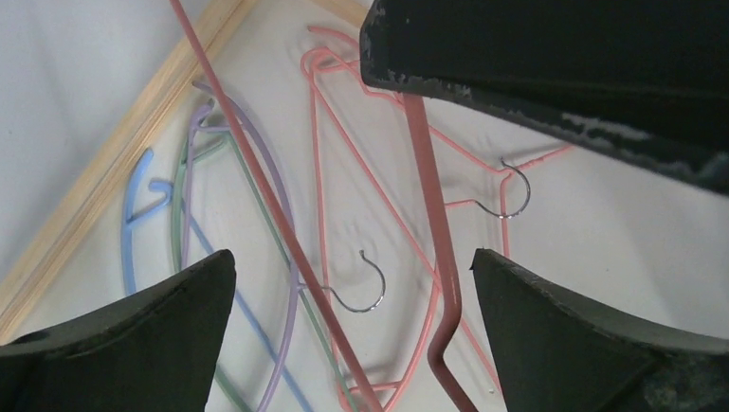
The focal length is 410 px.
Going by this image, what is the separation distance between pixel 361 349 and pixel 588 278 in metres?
0.220

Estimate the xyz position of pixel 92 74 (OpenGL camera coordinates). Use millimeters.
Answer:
(-309, 150, -455)

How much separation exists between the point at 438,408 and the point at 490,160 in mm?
238

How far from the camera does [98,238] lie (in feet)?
1.393

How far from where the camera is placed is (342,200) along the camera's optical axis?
0.408m

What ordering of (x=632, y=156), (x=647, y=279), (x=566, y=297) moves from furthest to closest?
(x=647, y=279)
(x=566, y=297)
(x=632, y=156)

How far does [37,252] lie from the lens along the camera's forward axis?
390mm

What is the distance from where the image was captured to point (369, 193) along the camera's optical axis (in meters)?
0.406

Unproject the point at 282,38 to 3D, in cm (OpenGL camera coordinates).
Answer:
(-8.9, 18.1, -43.7)

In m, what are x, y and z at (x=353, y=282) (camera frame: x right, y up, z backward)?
(-0.011, -0.074, -0.395)

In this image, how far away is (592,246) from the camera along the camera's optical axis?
380mm

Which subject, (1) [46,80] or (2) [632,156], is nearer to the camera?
(2) [632,156]

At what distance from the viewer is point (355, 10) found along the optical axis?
42.4cm

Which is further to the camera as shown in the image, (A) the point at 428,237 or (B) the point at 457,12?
(A) the point at 428,237

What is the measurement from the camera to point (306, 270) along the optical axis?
0.400 m

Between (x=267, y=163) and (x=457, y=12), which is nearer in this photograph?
(x=457, y=12)

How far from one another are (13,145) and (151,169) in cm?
17.3

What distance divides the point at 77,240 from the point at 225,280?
1.253 feet

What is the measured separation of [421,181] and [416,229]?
4.9 centimetres

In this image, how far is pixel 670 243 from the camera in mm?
374

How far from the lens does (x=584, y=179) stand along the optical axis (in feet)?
1.277

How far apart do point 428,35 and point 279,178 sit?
0.360 m

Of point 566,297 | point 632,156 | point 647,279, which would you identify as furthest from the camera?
point 647,279
